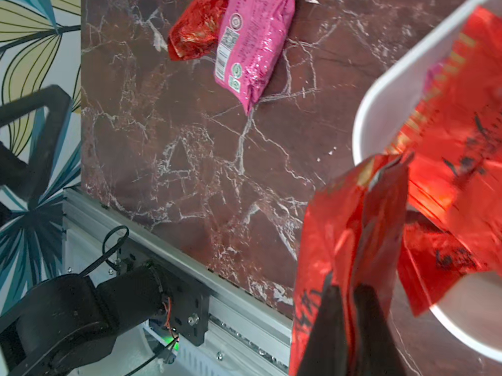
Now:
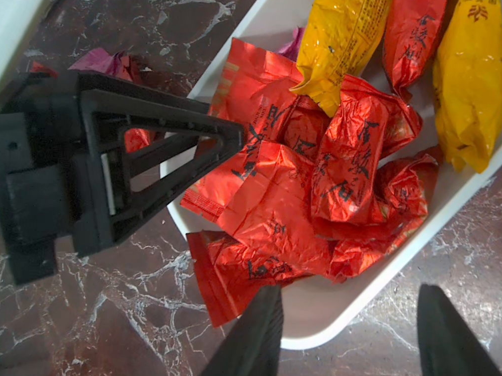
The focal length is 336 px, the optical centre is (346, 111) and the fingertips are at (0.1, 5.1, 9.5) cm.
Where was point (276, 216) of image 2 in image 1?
out of view
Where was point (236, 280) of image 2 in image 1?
[427, 268]
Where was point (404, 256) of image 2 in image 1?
out of view
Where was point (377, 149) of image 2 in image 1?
out of view
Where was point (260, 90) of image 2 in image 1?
[499, 77]
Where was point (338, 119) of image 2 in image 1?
out of view
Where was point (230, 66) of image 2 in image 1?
[466, 39]
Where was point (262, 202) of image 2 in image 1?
[490, 208]
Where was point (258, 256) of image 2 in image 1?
[447, 247]
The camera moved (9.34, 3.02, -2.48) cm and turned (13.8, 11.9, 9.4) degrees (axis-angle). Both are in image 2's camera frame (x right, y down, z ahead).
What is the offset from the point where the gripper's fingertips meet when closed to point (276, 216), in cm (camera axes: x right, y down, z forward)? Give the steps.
In image 1: out of view, so can't triangulate
Depth by eye: about 18.2 cm
Right of the camera: about -3.8 cm
Down from the camera: about 5.3 cm
Offset = (right, down, depth) - fingertips = (-3.8, 5.3, 18.2) - (0.1, 5.1, 9.5) = (-3.9, 0.2, 8.7) cm
Would the fingertips close on that exact spot? no
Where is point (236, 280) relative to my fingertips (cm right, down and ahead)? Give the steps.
In image 1: (427, 268)
Lens distortion: small
With the camera's turn undone = (427, 268) rotated by (-13.8, -11.9, -9.4) degrees = (397, 360)
Parallax in x = 397 - 236 = 161 px
Pixels from centre = 397 - 346 = 51 px
Depth = (focal length * move right - pixels from centre * move ahead) / parallax = (336 * 9.34 - 51 * (-2.48)) / 161 = (3138.24 - (-126.48)) / 161 = 3264.72 / 161 = 20.3 cm
Right of the camera: about -6.7 cm
Down from the camera: about 9.6 cm
Offset = (right, down, depth) - fingertips = (-6.7, 9.6, 20.3) - (0.1, 5.1, 9.5) = (-6.8, 4.5, 10.8) cm
Would the fingertips close on that exact spot? no
